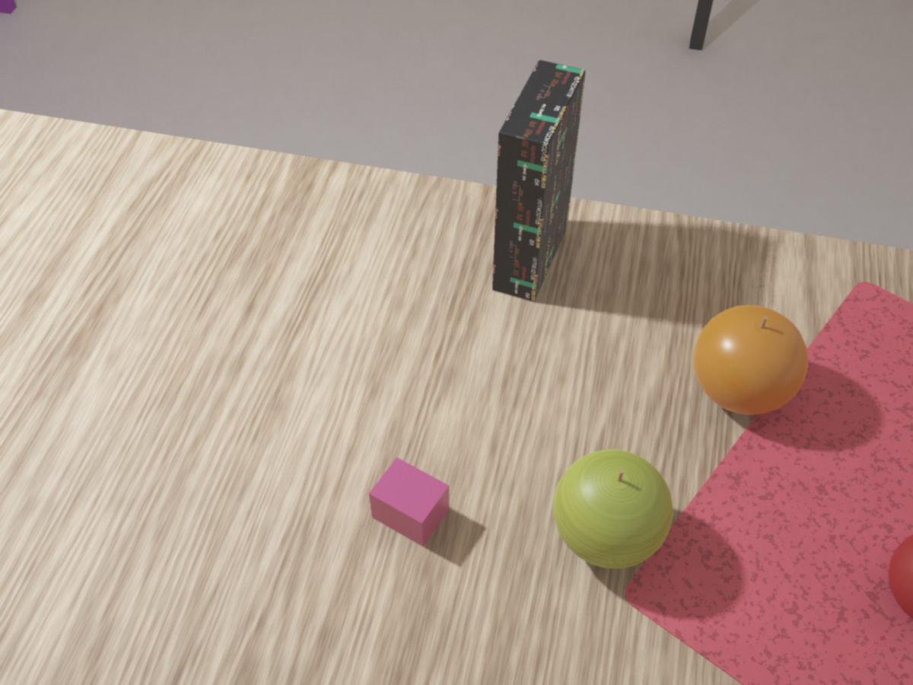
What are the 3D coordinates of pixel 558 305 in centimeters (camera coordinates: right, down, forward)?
(8.3, -3.0, 79.8)

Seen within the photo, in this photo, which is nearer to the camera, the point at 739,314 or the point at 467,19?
the point at 739,314

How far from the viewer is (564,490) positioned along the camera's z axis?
626 mm

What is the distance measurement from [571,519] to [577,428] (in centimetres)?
11.9

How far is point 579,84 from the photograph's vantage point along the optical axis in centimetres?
71.6

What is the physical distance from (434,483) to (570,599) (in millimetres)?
116

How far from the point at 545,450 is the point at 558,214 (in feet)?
0.655

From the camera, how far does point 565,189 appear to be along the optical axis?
0.789m

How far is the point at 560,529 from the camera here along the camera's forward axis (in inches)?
24.79

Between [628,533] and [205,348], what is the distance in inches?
14.31

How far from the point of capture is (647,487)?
0.611 meters

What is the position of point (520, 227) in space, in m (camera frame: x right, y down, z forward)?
(0.049, -0.087, 0.741)

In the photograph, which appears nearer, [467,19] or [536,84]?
[536,84]

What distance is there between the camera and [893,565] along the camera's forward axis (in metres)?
0.616

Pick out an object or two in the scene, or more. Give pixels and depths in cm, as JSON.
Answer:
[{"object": "box", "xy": [536, 177], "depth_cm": 69.9}]

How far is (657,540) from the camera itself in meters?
0.614

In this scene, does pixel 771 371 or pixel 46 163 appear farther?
pixel 46 163

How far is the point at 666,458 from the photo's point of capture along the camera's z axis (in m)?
0.706
